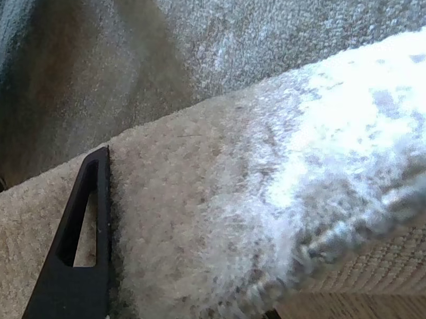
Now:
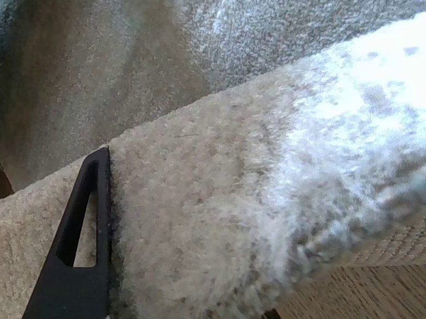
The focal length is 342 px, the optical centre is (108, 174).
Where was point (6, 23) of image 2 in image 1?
[14, 48]
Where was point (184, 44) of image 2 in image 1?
[186, 78]
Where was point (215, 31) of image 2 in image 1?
[216, 68]
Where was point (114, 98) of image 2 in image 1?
[119, 127]
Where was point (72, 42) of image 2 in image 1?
[78, 70]
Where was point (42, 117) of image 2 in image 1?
[47, 141]
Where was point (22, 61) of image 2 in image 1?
[29, 86]
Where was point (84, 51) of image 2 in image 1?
[90, 80]
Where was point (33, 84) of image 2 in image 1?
[39, 108]
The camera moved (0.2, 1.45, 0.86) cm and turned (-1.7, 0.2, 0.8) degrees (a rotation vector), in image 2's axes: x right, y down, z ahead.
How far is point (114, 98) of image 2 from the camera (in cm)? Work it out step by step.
In image 1: (119, 127)
Lens distortion: small
Corrected for the turn = (119, 127) rotated by (1.7, -0.2, -0.8) degrees = (117, 116)
Parallax in y = 116 - 98 = 18 px
Pixels from centre = 116 - 174 = -58 px
Depth = (focal length * move down - pixels from centre * move ahead) / parallax = (342 * 1.45 - (-58) * 0.86) / 18 = (495.9 - (-49.88)) / 18 = 545.78 / 18 = 30.3 cm
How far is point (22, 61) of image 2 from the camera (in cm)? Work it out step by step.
In image 1: (29, 86)
Lens distortion: small
Corrected for the turn = (29, 86) rotated by (1.7, -0.2, -0.8) degrees = (26, 76)
Parallax in y = 76 - 61 = 15 px
Pixels from centre = 76 - 174 = -98 px
Depth = (focal length * move down - pixels from centre * move ahead) / parallax = (342 * 1.45 - (-98) * 0.86) / 15 = (495.9 - (-84.28)) / 15 = 580.18 / 15 = 38.7 cm
